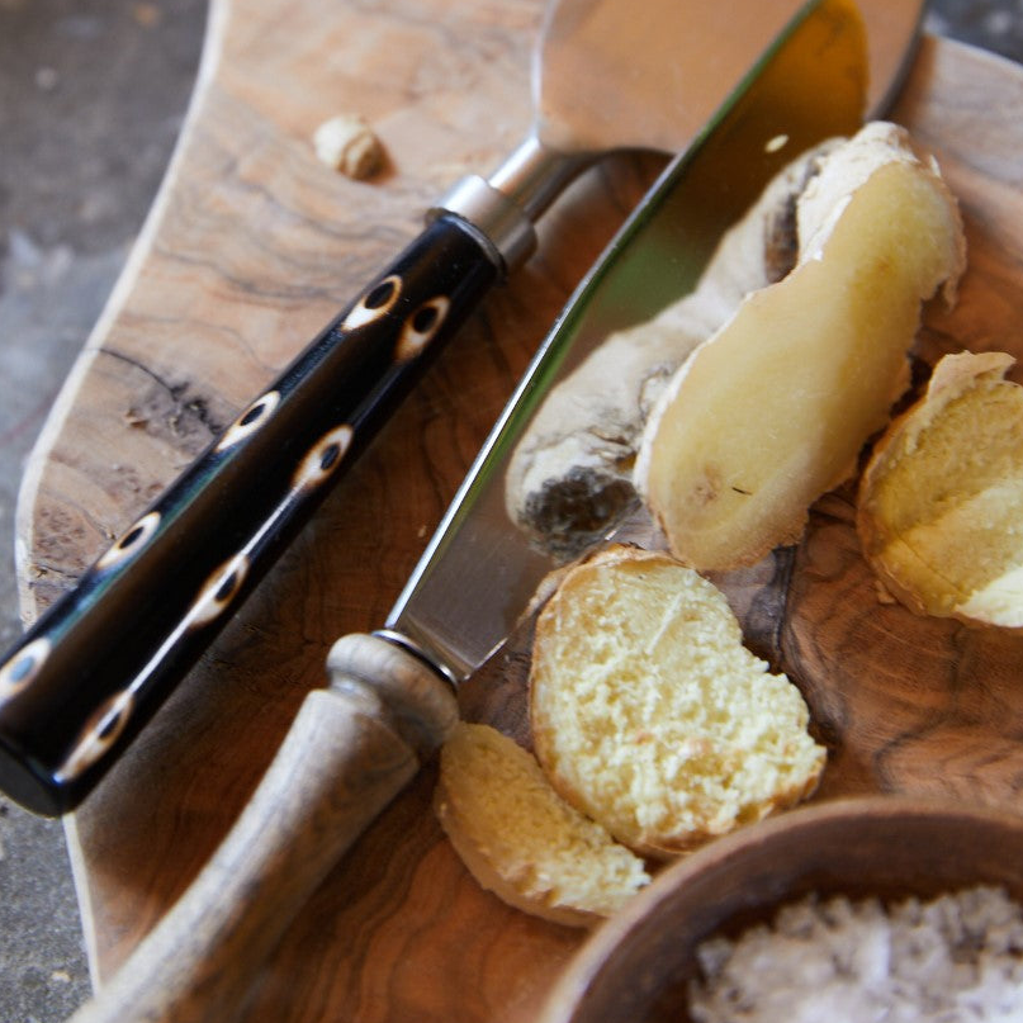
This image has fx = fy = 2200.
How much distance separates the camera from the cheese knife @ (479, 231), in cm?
30.9 cm.
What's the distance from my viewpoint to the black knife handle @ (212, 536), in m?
0.282 m.
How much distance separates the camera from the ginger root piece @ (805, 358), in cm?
29.0 cm.
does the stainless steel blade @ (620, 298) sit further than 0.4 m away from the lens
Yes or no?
No.
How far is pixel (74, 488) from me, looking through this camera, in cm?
30.4 cm.
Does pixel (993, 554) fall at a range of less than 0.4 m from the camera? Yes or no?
Yes.
